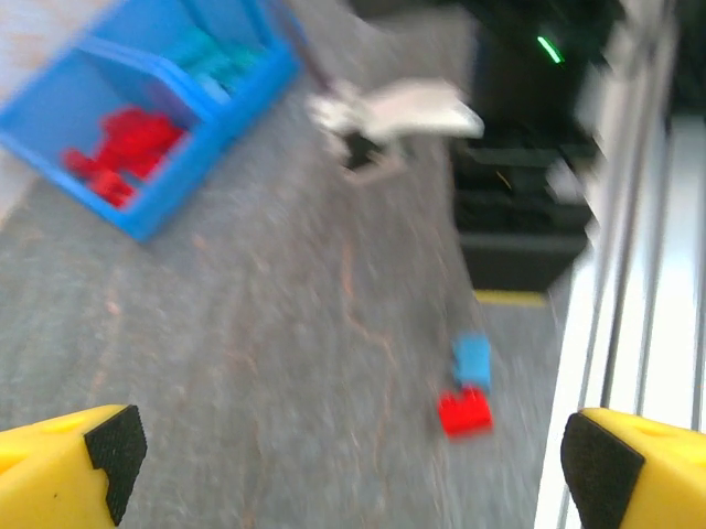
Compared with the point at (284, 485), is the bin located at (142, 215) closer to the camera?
Nope.
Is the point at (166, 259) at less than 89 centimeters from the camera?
Yep.
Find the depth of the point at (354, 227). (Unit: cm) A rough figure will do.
About 41 centimeters.
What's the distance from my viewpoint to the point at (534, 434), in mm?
About 288 millimeters from the camera.
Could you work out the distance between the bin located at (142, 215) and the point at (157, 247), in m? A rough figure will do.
Just about 0.05 meters.
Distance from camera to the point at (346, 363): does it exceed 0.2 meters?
Yep.
